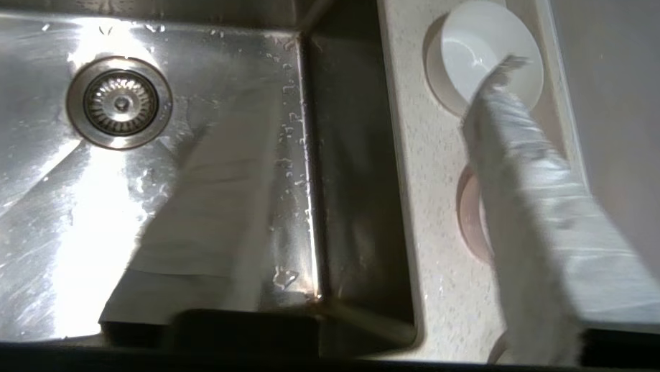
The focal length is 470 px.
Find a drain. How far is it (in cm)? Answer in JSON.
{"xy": [119, 106], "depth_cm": 54.6}
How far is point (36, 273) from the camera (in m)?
0.480
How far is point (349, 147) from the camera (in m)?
0.519
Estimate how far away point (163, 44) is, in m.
0.579
